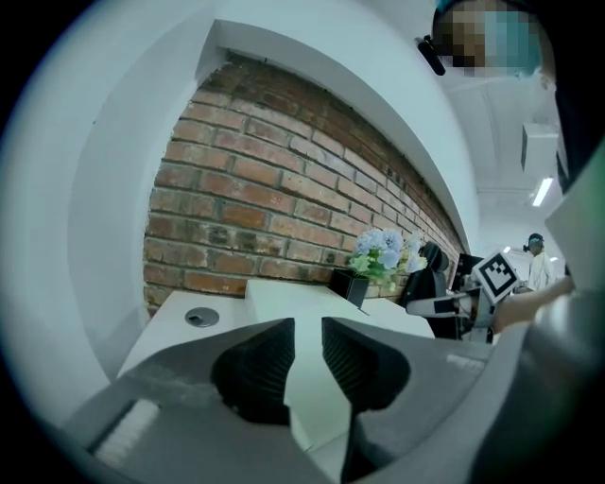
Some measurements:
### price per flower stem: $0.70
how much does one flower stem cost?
one flower stem costs $0.70.

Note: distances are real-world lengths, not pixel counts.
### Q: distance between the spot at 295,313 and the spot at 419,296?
742 millimeters

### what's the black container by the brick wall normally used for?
holding flowers or plants

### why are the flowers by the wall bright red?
they aren't red, they're pale blue and white

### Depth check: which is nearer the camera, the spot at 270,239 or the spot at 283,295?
the spot at 283,295

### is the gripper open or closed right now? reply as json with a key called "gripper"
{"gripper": "open"}

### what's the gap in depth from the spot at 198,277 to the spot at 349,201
158 millimeters

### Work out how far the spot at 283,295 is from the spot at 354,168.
451 millimeters

